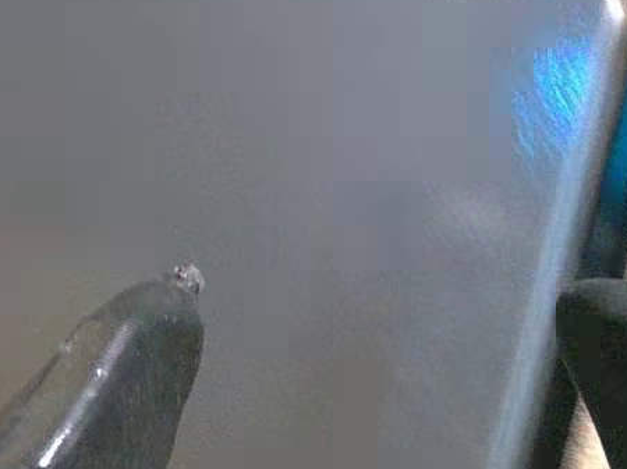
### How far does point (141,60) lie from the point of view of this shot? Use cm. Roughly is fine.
About 19 cm

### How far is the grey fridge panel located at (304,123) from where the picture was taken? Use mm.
About 187 mm

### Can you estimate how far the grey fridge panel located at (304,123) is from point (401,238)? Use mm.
About 50 mm

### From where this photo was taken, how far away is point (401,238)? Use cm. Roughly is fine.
About 19 cm

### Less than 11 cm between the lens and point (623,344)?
Yes

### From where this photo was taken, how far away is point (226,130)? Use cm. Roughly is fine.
About 19 cm

